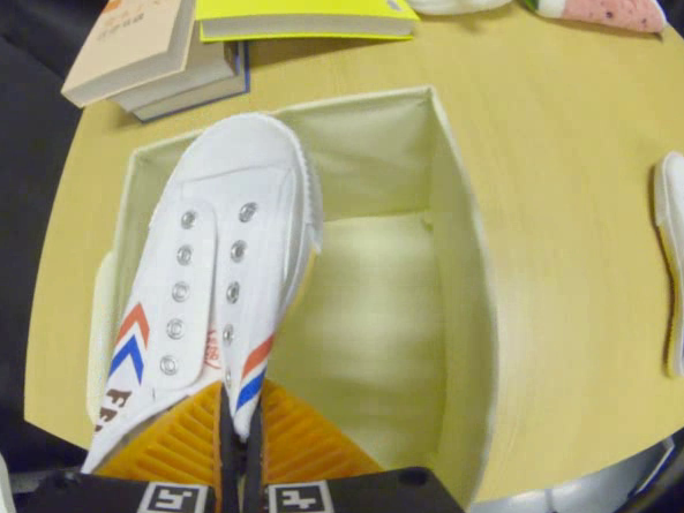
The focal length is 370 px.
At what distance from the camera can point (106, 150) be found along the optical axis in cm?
43.8

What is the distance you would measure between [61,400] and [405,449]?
0.396 meters

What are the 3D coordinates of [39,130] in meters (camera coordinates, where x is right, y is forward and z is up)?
(-0.666, 0.587, 0.328)

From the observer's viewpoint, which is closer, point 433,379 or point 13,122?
point 433,379

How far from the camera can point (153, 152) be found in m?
0.204

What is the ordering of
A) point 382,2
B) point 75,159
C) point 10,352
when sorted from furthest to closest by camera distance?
point 10,352 > point 75,159 > point 382,2

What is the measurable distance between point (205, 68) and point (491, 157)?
0.327 meters

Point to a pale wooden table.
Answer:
(565, 142)

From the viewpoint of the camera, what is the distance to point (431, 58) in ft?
1.286

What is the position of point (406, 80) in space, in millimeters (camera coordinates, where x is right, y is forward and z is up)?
(89, 390, 231)

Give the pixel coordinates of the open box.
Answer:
(456, 268)

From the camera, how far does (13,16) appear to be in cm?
38.3

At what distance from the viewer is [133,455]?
0.252ft

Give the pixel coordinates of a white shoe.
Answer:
(213, 268)

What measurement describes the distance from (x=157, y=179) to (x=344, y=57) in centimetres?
33.1

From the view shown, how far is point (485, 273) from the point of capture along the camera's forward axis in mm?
156

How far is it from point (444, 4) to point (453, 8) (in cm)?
1.4

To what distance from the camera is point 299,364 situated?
0.318 metres

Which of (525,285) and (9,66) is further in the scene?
(9,66)

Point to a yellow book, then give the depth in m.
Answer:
(300,0), 0.331 m

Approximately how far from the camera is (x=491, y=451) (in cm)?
26.0
